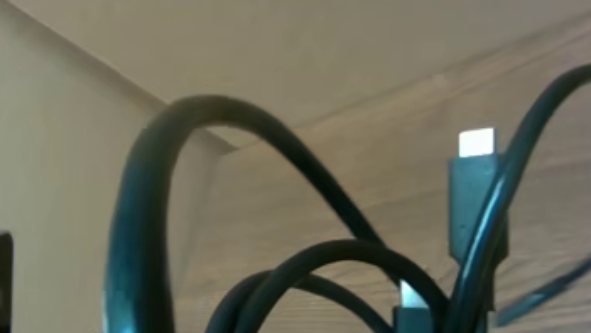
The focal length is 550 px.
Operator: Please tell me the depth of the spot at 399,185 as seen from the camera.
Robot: The camera sees the spot at 399,185 at a depth of 66.2 cm.
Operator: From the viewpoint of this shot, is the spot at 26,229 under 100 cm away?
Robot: yes
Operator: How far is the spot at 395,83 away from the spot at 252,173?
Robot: Going straight from the spot at 395,83 to the spot at 252,173 covers 30.0 cm.
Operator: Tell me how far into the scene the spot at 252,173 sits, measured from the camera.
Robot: The spot at 252,173 is at a depth of 93.1 cm.
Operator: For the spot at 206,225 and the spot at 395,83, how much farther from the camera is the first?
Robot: The spot at 206,225 is farther from the camera than the spot at 395,83 by 22.4 cm.
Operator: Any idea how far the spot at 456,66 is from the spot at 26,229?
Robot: Measured in 3D, the distance from the spot at 456,66 to the spot at 26,229 is 65.7 cm.
